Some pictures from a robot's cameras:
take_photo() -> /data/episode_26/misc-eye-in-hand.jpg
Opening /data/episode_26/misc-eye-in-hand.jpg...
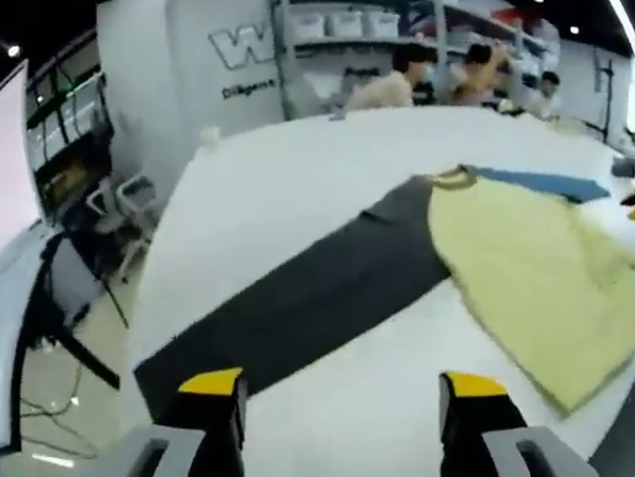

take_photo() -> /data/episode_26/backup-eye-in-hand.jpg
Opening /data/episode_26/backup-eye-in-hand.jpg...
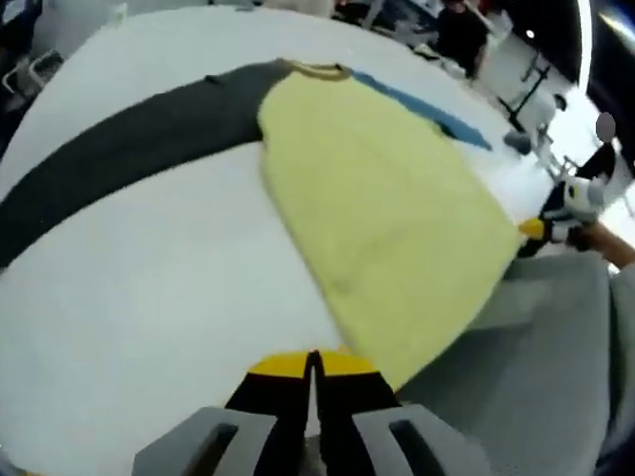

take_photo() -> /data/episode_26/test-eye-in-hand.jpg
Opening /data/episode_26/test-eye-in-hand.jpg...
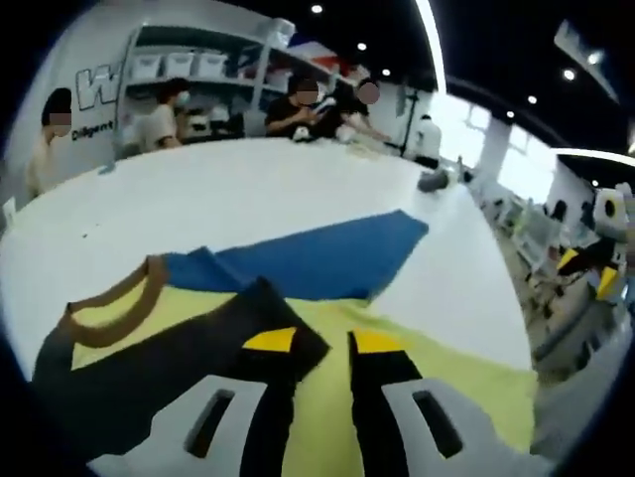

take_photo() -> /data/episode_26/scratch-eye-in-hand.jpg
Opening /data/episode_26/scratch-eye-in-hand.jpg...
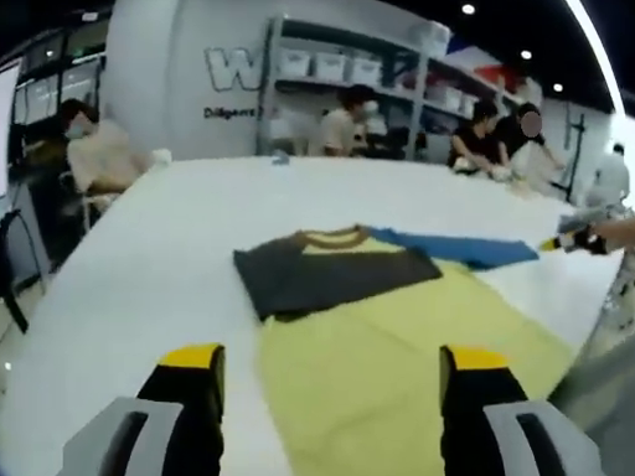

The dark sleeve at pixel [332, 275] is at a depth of 37 cm.
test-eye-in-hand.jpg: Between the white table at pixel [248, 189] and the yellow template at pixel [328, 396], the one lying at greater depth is the white table.
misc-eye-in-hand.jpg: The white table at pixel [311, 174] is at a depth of 49 cm.
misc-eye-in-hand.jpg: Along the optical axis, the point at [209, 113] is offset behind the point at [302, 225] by 172 cm.
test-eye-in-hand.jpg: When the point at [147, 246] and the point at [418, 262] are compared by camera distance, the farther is the point at [418, 262].
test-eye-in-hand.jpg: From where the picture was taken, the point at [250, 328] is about 15 cm away.
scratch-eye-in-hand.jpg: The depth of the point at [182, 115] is 223 cm.
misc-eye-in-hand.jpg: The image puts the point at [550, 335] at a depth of 15 cm.
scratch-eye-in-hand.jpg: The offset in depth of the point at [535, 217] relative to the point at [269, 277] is 42 cm.
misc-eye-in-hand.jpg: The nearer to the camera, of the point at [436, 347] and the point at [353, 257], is the point at [436, 347].
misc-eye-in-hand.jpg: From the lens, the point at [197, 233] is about 38 cm away.
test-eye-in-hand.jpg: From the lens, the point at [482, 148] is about 364 cm away.
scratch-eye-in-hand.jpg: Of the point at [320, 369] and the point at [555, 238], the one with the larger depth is the point at [555, 238].
